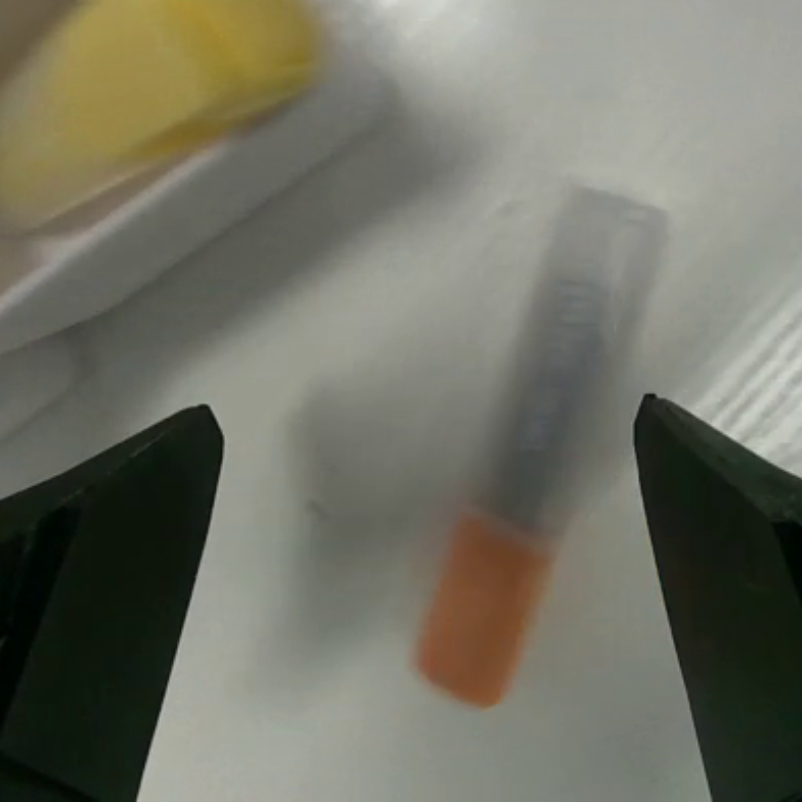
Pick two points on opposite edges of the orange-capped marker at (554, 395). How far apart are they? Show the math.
Real size ~ 12.2 cm
Opposite edges: (455, 694), (621, 199)
Size in pixels = sqrt((621 - 455)**2 + (694 - 199)**2) = 522 px
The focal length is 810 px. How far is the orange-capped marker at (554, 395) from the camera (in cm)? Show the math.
Depth = focal length * real size / size in pixels = 810 * 12.2 / 522 = 18.9 cm
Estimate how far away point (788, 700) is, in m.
0.084
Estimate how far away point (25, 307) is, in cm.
12.0
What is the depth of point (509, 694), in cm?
19.9
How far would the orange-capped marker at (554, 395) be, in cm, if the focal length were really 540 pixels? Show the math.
Depth = focal length * real size / size in pixels = 540 * 12.2 / 522 = 12.6 cm
